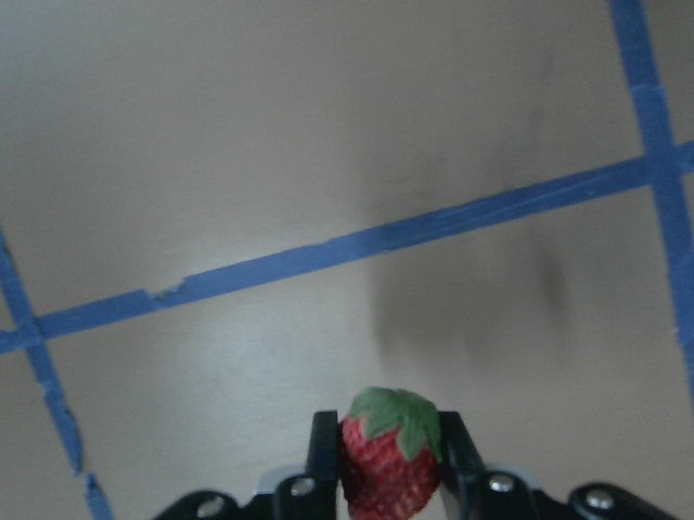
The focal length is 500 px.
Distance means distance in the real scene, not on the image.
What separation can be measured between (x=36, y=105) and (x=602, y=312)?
21.8 centimetres

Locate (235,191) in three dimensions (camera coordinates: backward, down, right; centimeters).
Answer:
(-18.3, -2.6, -4.1)

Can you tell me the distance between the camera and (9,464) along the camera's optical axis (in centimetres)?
21.4

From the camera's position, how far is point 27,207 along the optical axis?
0.192 m

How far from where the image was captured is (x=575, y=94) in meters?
0.165

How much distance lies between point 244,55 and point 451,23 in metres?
0.071

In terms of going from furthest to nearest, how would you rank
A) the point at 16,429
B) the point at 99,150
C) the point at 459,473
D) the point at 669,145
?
the point at 16,429 > the point at 99,150 > the point at 669,145 > the point at 459,473

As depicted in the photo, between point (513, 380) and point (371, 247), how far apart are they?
0.235ft

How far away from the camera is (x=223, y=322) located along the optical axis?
0.192 meters

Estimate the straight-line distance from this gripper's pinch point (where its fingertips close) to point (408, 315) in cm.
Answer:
4.6

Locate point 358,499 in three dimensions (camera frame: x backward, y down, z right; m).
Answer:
(-0.131, 0.062, 0.003)

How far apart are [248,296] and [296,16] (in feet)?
0.327

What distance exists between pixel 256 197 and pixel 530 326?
0.358 feet

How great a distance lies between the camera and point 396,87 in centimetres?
17.0

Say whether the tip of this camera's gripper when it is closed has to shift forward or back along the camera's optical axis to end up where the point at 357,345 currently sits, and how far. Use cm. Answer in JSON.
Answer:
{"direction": "forward", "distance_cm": 2.8}

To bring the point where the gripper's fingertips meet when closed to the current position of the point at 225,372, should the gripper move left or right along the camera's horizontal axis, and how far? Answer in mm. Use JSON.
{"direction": "left", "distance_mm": 60}

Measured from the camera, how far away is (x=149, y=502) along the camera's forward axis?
0.690 feet

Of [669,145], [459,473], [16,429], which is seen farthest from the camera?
[16,429]

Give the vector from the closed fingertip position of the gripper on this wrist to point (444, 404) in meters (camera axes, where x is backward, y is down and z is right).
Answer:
(-0.029, -0.004, 0.024)

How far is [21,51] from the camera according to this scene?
0.181 metres

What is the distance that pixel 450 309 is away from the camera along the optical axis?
0.182m

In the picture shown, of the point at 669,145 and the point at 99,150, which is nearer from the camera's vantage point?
the point at 669,145

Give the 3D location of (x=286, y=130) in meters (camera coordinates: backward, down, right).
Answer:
(-0.177, -0.046, -0.022)

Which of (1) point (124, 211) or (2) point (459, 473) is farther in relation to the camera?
(1) point (124, 211)

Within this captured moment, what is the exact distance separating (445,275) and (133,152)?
0.399ft

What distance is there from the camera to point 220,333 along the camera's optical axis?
193 millimetres

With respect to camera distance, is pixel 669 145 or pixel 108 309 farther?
pixel 108 309
